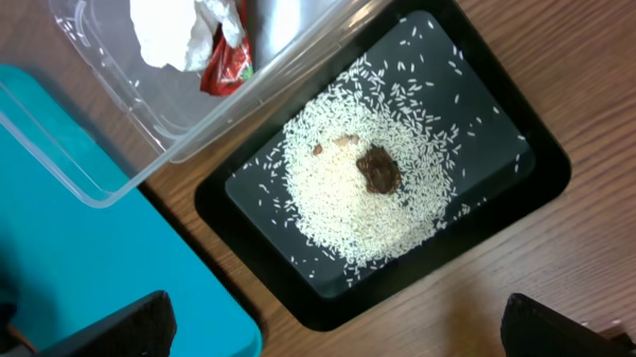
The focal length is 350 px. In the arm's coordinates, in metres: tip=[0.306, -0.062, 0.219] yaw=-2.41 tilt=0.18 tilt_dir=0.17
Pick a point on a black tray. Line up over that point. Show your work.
Black tray: at (505, 190)
Where the gripper would land: (376, 143)
Gap right in the image ≈ 0.113 m
Gap up in the image ≈ -0.036 m
Image right, in the arm's axes = (cos(yaw), sin(yaw)) = (cos(-2.41), sin(-2.41)) = (-0.744, -0.668)
Image up, in the arm's axes = (-sin(yaw), cos(yaw)) = (0.668, -0.744)
Move = gap right × image right + gap up × image up = 0.113 × (-0.744, -0.668) + (-0.036) × (0.668, -0.744) = (-0.108, -0.049) m
New position = tip + move = (0.306, -0.062) + (-0.108, -0.049) = (0.198, -0.111) m
Length of the move = √((-0.108)² + (-0.049)²) = 0.119 m
Lined up before the move (within 0.02 m)? 0.119 ≥ 0.02, so no
